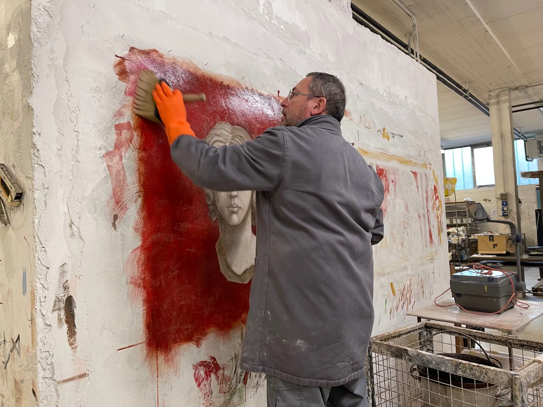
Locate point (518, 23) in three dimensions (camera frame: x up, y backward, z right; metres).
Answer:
(2.38, -5.21, 3.27)

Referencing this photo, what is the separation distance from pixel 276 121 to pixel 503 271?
1977 mm

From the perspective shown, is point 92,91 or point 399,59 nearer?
point 92,91

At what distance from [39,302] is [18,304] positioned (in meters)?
0.12

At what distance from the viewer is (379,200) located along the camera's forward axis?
5.25 ft

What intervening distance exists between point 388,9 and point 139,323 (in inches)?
176

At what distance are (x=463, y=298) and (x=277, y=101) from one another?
5.86 ft

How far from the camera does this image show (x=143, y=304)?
4.46 feet

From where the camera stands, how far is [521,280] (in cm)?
495

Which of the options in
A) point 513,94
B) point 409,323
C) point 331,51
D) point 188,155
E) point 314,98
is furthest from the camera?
point 513,94

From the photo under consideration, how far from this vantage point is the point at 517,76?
7133 millimetres

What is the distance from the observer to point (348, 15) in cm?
263

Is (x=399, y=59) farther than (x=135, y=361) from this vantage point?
Yes

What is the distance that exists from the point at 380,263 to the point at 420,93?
1716 millimetres

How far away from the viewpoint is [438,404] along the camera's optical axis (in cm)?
200

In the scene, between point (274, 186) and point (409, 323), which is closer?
point (274, 186)

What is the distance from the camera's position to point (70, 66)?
1.23m

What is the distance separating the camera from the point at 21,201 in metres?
1.19

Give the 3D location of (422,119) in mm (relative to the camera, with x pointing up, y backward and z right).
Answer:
(751, -3529, 1352)

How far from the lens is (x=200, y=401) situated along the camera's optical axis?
152cm

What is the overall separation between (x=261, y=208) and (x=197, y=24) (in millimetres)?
822

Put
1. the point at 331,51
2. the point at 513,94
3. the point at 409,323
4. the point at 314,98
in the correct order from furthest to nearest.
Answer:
1. the point at 513,94
2. the point at 409,323
3. the point at 331,51
4. the point at 314,98

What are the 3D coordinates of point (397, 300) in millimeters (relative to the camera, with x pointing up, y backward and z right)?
(-690, -2816, 900)
